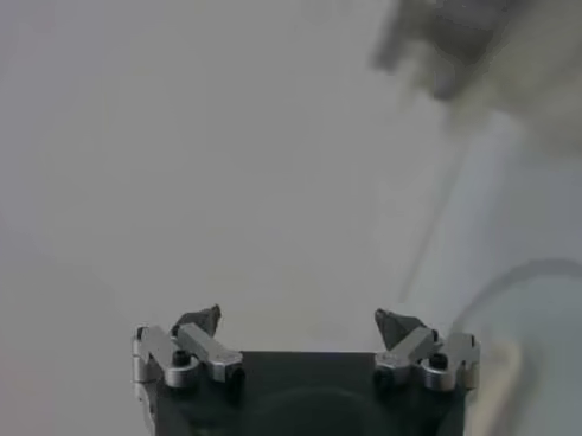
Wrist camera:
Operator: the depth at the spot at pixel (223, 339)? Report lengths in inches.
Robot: 26.5 in
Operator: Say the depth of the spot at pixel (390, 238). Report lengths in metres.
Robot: 0.685 m
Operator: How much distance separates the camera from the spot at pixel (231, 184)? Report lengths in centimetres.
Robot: 67.0 cm
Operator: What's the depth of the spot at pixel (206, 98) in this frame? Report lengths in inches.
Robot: 26.2 in
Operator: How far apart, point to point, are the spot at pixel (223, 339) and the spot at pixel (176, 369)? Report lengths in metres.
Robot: 0.556 m
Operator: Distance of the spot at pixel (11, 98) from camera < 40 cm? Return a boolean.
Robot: false
